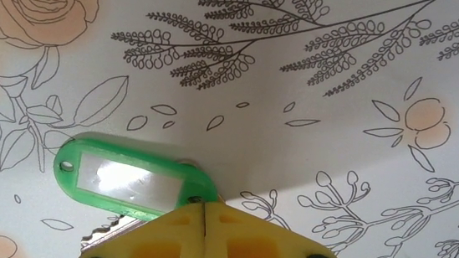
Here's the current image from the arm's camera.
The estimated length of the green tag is 1.7 in.
